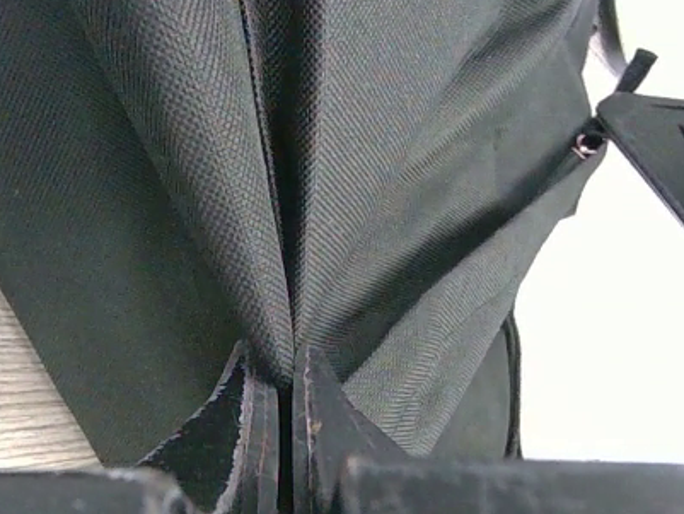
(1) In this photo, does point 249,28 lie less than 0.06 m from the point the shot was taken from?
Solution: No
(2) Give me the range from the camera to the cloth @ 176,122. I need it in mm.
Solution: 100 mm
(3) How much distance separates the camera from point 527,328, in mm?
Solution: 533 mm
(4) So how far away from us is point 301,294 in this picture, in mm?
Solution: 125 mm
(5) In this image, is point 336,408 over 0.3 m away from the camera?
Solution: No
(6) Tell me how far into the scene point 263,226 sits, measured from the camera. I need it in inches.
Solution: 4.4 in
